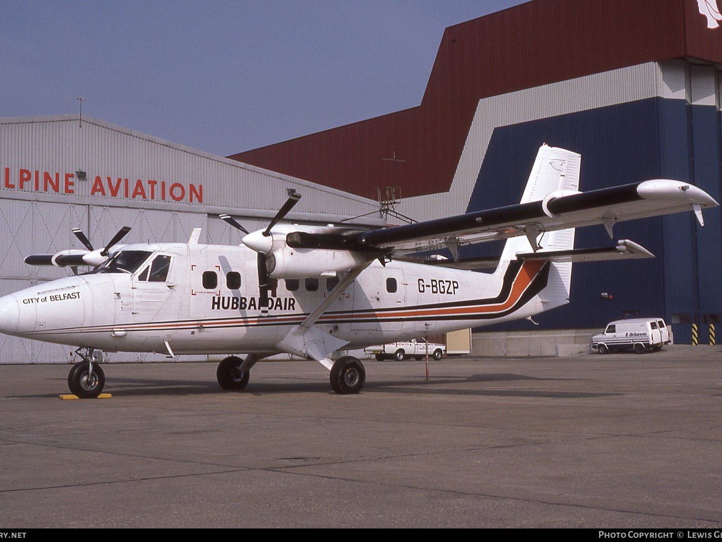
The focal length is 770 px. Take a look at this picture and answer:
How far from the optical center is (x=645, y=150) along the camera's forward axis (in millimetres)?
48902

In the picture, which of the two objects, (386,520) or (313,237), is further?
(313,237)

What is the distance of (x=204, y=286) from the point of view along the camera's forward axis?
1613 cm

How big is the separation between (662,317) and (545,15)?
73.1ft

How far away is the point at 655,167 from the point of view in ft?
158

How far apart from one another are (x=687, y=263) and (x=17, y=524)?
161ft

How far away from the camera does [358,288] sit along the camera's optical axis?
1824 cm

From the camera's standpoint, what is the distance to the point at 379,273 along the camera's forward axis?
18758 millimetres

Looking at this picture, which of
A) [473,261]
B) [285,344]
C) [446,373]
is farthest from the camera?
[446,373]

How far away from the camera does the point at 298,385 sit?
20.4 metres

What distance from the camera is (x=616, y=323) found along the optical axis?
45.8 m

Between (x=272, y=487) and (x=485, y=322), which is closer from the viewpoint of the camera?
(x=272, y=487)

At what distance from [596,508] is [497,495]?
0.76m

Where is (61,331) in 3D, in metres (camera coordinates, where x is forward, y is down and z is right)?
(14.19, 1.11, -5.52)

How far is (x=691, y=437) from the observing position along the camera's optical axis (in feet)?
29.5

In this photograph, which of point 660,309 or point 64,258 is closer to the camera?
point 64,258

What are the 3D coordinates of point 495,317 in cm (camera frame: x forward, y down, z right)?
(2021, 122, 351)

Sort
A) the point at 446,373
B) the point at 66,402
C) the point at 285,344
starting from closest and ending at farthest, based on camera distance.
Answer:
the point at 66,402 → the point at 285,344 → the point at 446,373

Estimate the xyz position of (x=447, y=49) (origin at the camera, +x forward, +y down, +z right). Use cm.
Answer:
(6129, -1747, 684)

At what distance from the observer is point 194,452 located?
810cm

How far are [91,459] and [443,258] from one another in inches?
582

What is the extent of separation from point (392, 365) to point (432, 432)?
27.5 meters

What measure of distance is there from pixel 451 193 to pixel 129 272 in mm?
47289
